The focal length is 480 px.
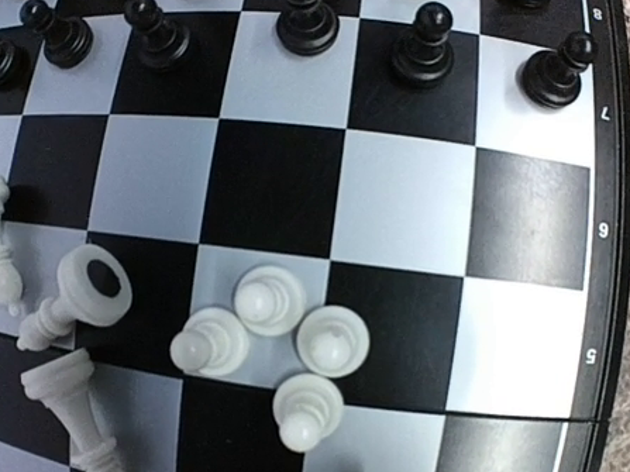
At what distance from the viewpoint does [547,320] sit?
0.106m

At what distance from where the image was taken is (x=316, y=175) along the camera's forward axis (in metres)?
0.113

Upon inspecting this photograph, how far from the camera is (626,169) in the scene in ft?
0.356

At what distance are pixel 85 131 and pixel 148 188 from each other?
2.7 centimetres

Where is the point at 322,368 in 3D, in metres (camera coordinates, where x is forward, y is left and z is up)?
(0.102, -0.002, -0.029)

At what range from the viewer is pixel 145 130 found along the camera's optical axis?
11.8cm

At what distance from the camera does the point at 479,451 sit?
0.103 metres

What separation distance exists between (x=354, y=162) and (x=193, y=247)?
0.043 meters

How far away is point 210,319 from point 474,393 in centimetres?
6.4

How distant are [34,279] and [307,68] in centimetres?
9.1

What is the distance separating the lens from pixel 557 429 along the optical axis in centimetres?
10.2

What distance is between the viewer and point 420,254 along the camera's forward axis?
109 millimetres

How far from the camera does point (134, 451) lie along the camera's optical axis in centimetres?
10.9

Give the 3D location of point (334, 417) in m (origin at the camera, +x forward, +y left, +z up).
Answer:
(0.101, -0.004, -0.040)

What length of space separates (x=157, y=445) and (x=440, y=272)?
0.267ft

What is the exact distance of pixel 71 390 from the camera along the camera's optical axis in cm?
9.9

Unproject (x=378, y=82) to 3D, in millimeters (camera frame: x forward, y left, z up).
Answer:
(115, -15, 38)

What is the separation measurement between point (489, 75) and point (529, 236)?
0.136 feet
